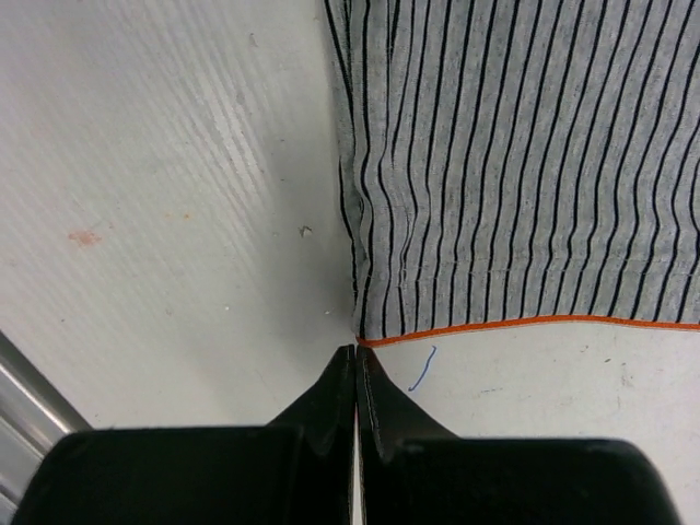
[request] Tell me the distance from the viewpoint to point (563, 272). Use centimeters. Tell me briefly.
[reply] Looking through the camera, point (563, 272) is about 16.2cm away.
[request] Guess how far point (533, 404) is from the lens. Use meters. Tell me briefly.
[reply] Measured from the camera, point (533, 404) is 0.194m away.
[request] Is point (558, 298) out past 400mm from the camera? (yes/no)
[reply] No
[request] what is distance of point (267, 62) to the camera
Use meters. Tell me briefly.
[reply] The depth of point (267, 62) is 0.120m.
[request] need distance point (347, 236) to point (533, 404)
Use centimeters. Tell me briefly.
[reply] Measured point to point, point (347, 236) and point (533, 404) are 12.0cm apart.
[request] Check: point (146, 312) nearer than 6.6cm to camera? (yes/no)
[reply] No
